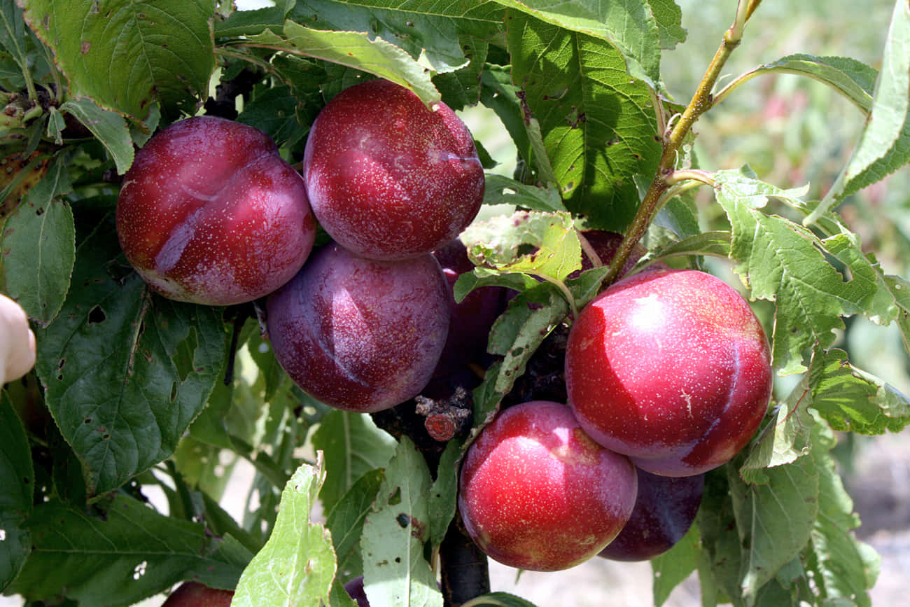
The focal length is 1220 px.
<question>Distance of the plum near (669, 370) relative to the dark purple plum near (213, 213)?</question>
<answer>139 millimetres</answer>
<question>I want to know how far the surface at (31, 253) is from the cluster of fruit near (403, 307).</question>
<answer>110 millimetres</answer>
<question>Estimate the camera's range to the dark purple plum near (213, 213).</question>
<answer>353 millimetres</answer>
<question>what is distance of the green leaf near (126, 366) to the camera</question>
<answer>375 millimetres</answer>
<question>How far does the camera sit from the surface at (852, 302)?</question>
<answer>352 millimetres</answer>
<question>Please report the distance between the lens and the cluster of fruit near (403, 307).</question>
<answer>371 millimetres</answer>
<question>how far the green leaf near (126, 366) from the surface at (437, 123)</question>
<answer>122 millimetres</answer>
